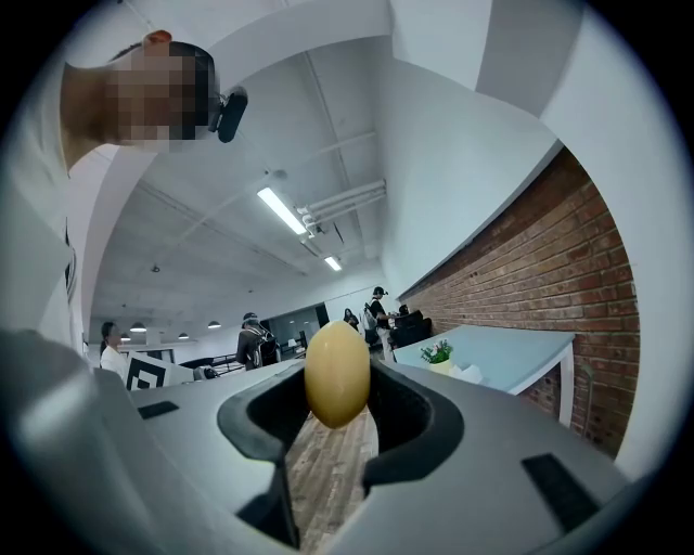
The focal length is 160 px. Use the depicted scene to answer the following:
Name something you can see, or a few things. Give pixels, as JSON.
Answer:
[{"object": "table", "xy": [509, 351]}]

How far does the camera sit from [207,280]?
13.182ft

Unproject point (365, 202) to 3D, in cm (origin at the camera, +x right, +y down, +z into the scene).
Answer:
(32.5, -116.9, 232.0)

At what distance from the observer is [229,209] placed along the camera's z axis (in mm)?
2233

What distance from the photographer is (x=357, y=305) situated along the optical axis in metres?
5.392

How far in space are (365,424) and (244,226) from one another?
3.614 metres

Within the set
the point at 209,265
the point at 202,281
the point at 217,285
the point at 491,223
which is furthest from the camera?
the point at 217,285

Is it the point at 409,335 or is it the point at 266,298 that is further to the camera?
the point at 266,298

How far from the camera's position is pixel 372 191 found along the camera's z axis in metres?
2.202

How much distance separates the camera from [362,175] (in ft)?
7.226

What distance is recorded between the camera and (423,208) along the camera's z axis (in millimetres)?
1334

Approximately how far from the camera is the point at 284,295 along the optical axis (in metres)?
5.668

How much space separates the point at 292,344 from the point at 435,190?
14.023 feet

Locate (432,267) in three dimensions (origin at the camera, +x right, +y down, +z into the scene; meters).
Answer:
(0.927, -0.131, 1.608)

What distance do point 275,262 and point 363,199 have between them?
3.253 meters

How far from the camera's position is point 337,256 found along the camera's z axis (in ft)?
14.842

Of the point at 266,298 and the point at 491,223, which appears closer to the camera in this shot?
the point at 491,223

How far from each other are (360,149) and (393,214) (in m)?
1.022
